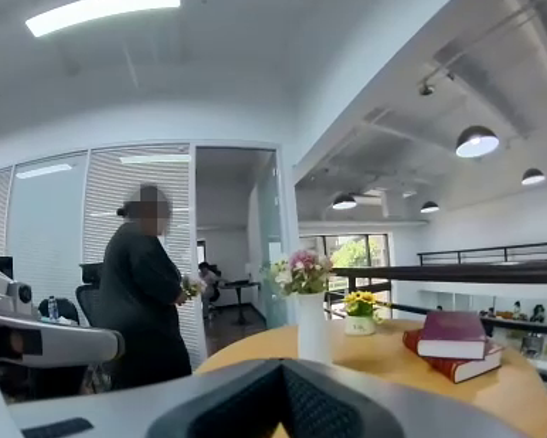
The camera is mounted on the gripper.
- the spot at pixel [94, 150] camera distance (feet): 6.1
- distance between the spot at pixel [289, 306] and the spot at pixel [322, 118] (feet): 5.8
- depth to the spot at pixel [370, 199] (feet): 15.4
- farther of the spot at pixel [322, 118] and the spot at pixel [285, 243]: spot at pixel [285, 243]
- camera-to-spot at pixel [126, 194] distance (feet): 6.1
